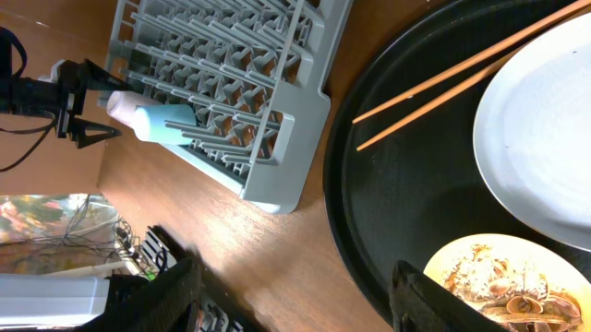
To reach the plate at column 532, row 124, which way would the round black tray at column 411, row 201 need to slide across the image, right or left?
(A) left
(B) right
(B)

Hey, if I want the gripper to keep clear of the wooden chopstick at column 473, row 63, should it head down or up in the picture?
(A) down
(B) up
(A)

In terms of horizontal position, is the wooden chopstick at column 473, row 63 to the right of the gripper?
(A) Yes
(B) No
(A)

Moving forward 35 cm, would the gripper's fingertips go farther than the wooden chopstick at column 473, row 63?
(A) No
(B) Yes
(B)

